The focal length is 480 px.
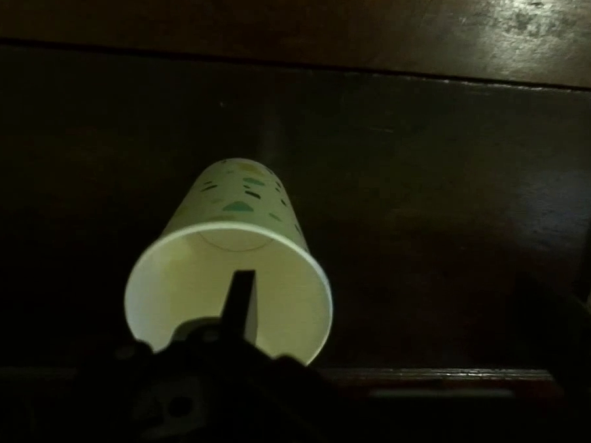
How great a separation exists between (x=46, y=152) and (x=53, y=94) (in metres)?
0.035

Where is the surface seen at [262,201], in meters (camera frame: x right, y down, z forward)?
(-0.015, -0.009, 0.216)

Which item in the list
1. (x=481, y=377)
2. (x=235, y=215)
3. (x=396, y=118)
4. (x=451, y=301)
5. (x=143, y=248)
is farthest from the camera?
(x=481, y=377)

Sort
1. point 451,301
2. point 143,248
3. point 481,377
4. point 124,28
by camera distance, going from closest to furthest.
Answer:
point 124,28, point 143,248, point 451,301, point 481,377

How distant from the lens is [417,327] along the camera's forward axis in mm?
359

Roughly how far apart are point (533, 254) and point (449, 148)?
107 millimetres

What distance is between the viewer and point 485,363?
0.380m

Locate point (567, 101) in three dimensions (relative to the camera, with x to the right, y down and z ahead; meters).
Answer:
(0.163, -0.072, 0.287)

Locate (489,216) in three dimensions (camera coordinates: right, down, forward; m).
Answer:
(0.129, -0.003, 0.320)

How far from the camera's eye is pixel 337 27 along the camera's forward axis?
10.29 inches

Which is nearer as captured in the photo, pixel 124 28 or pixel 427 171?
pixel 124 28

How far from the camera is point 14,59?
0.257 metres

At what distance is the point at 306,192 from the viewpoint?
11.91 inches

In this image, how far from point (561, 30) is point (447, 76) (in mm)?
67

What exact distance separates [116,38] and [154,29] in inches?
0.81

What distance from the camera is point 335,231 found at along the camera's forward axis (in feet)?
1.038

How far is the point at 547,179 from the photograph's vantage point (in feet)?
1.017

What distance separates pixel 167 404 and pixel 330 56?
21.7 cm

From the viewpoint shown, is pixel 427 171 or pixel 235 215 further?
pixel 427 171

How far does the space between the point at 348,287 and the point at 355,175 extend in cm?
8.5

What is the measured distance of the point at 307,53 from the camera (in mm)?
266

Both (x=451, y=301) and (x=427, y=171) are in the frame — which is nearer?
(x=427, y=171)

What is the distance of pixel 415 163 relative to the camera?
29.9 centimetres
